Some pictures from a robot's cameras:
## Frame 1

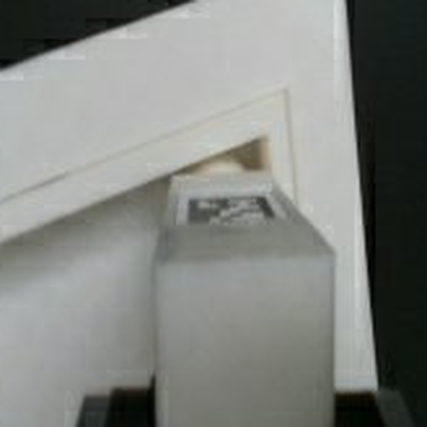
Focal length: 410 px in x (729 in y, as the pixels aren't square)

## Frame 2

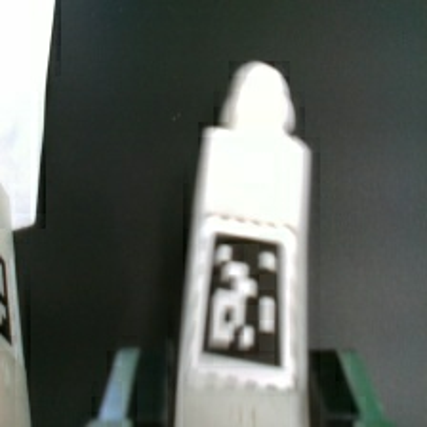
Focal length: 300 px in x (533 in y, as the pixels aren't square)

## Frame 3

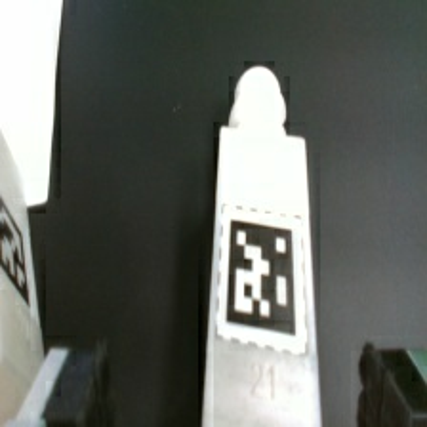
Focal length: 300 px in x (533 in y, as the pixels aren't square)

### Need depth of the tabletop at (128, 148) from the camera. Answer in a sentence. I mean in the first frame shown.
The tabletop at (128, 148) sits about 0.13 m away.

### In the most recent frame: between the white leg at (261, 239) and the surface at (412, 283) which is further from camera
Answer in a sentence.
The farther one is the surface at (412, 283).

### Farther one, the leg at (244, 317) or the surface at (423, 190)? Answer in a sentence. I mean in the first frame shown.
The surface at (423, 190) is more distant.

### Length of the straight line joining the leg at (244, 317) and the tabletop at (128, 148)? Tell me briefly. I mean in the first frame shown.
0.07 m or so.

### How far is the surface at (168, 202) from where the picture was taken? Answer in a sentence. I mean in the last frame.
It's about 0.13 m away.

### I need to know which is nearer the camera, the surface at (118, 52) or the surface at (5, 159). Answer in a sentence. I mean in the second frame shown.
It looks like the surface at (5, 159) is nearer.

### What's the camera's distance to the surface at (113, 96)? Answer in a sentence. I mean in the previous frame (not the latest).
The surface at (113, 96) sits about 0.14 m away.

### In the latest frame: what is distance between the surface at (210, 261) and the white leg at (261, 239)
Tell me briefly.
About 0.04 m apart.

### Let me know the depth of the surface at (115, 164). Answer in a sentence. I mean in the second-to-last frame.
Its depth is about 0.13 m.

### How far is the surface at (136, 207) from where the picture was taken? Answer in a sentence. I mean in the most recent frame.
That's 0.13 m.

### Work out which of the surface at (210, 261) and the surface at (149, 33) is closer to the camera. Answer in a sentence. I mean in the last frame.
The surface at (210, 261) sits closer.

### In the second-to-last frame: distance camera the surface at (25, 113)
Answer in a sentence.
Its depth is about 0.14 m.

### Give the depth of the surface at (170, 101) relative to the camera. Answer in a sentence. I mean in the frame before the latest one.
It's roughly 0.14 m from the lens.

